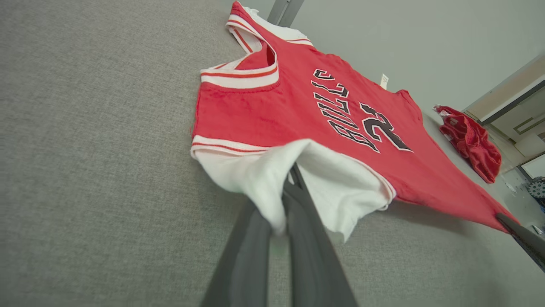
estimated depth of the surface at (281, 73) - 26.2 centimetres.
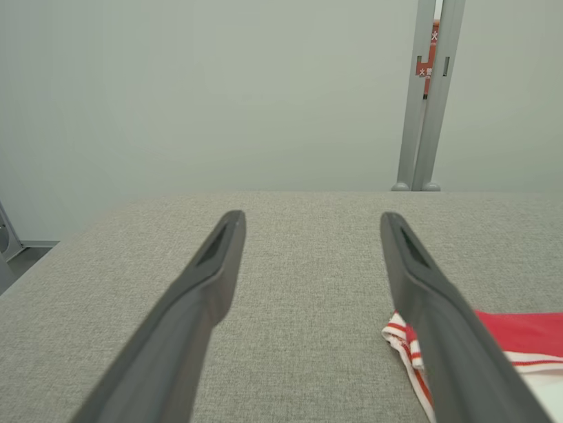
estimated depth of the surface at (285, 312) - 25.7 centimetres.
